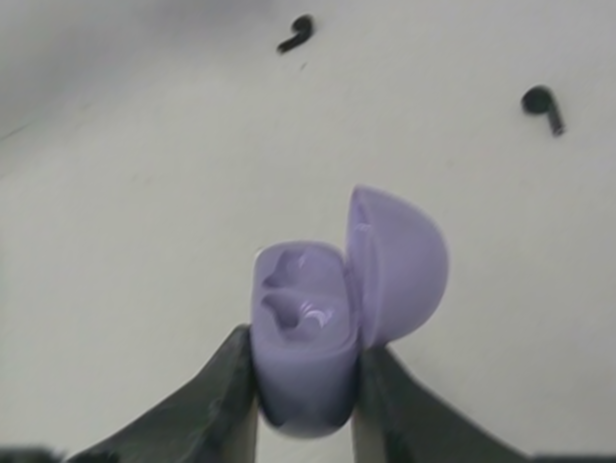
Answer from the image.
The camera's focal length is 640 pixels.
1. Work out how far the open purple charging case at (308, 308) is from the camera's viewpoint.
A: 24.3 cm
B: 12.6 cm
B: 12.6 cm
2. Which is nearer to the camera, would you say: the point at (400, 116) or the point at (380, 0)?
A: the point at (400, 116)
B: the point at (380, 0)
A: the point at (400, 116)
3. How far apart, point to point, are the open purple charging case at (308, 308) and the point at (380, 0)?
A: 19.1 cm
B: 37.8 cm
B: 37.8 cm
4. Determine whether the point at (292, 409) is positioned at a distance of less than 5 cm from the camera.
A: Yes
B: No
B: No
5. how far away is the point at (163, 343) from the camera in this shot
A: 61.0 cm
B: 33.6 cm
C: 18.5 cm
B: 33.6 cm
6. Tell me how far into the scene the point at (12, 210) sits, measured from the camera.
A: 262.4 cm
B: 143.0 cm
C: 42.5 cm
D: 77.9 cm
C: 42.5 cm
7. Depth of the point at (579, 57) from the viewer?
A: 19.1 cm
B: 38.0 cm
B: 38.0 cm
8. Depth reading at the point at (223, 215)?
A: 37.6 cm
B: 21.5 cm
A: 37.6 cm
